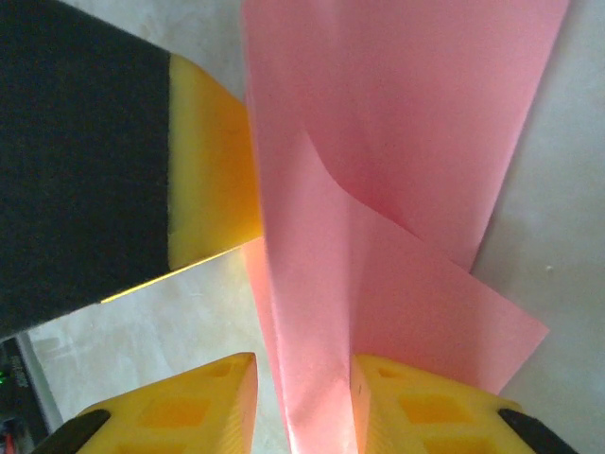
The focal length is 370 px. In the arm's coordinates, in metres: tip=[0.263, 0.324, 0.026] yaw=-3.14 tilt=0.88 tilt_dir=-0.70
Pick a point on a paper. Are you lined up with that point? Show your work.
Paper: at (389, 106)
Spot straight below the gripper: (334, 361)
Gap right in the image ≈ 0.018 m
Gap up in the image ≈ 0.067 m
Image right, in the arm's axes = (cos(yaw), sin(yaw)) = (cos(-3.14), sin(-3.14)) = (-1.000, -0.002)
Image up, in the arm's axes = (-sin(yaw), cos(yaw)) = (0.002, -1.000)
Move = gap right × image right + gap up × image up = 0.018 × (-1.000, -0.002) + 0.067 × (0.002, -1.000) = (-0.018, -0.067) m
New position = tip + move = (0.263, 0.324) + (-0.018, -0.067) = (0.245, 0.257) m
Distance to move = √((-0.018)² + (-0.067)²) = 0.069 m
Lined up (within 0.02 m)? 0.069 ≥ 0.02, so no
